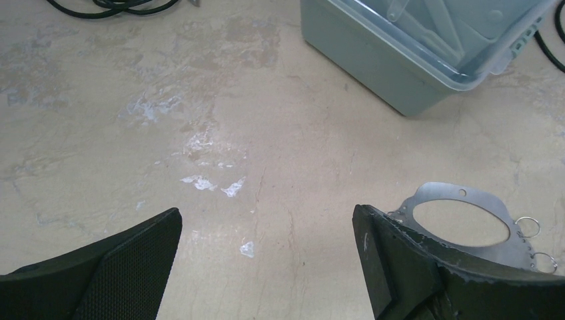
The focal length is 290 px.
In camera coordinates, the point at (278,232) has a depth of 12.6 in.
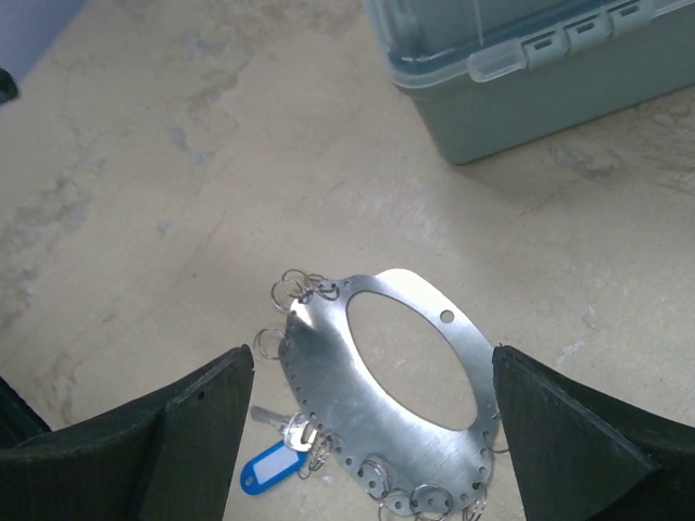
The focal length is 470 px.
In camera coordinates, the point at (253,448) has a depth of 12.4 in.
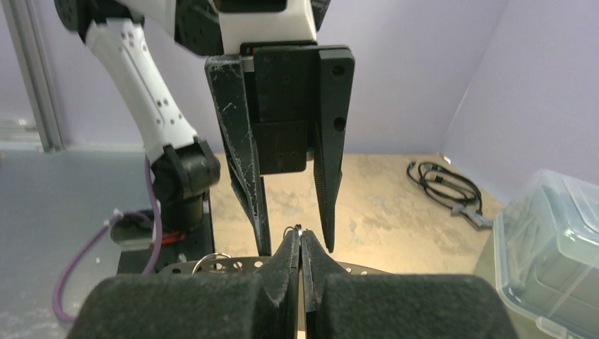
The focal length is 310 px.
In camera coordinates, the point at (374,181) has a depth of 29.7 in.
